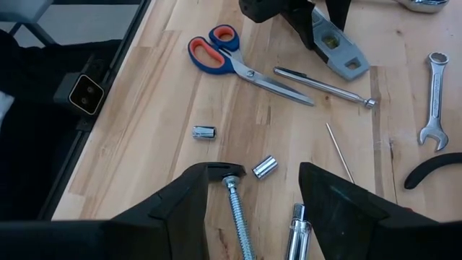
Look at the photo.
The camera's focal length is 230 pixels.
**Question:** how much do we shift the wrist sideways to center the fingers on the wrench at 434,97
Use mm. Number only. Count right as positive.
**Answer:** +222

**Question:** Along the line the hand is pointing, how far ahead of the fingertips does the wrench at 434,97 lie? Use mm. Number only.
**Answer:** 166

